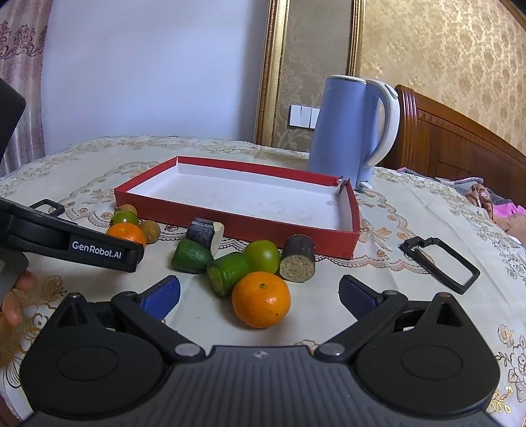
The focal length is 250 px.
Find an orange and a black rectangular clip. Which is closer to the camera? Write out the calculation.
Orange: at (262, 295), depth ≈ 16.7 cm
Black rectangular clip: at (410, 246), depth ≈ 29.6 cm
Depths: 16.7 < 29.6
Closer to the camera: orange
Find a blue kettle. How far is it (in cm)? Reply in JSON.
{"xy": [344, 148], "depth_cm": 45.6}
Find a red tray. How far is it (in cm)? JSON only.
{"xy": [258, 202], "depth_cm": 37.4}
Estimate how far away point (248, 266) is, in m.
0.206
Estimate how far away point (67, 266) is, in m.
0.199
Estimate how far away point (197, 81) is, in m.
0.949
